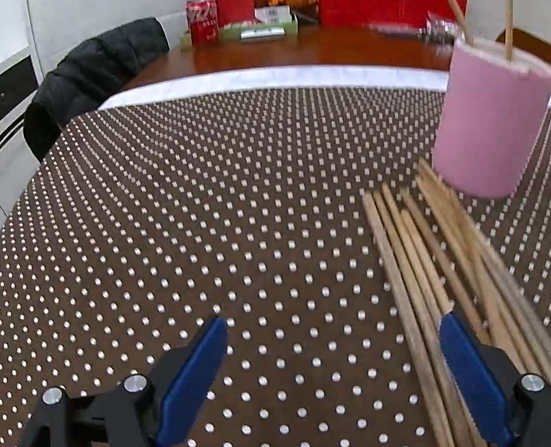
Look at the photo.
(1) What's the distance between the spot at pixel x=403, y=149 and the spot at pixel x=308, y=397?
a. 21.8 cm
b. 45.3 cm
c. 94.3 cm
Solution: a
(2) Tell me which of the spot at pixel x=403, y=149 and the spot at pixel x=504, y=354 is more distant from the lens.
a. the spot at pixel x=504, y=354
b. the spot at pixel x=403, y=149
Solution: b
(3) Tell me whether the spot at pixel x=308, y=397 is closer to the camera than the spot at pixel x=215, y=172.
a. Yes
b. No
Solution: a
(4) checking depth order, the spot at pixel x=191, y=197 or the spot at pixel x=182, y=161 nearer the camera?
a. the spot at pixel x=191, y=197
b. the spot at pixel x=182, y=161
Solution: a
(5) How far is the spot at pixel x=504, y=354 located from the spot at pixel x=182, y=161?
a. 26.9 cm
b. 15.1 cm
Solution: a
(6) From where this photo was taken, how far away is the spot at pixel x=167, y=132?
a. 130.6 cm
b. 263.8 cm
c. 64.6 cm
d. 32.0 cm
Solution: d
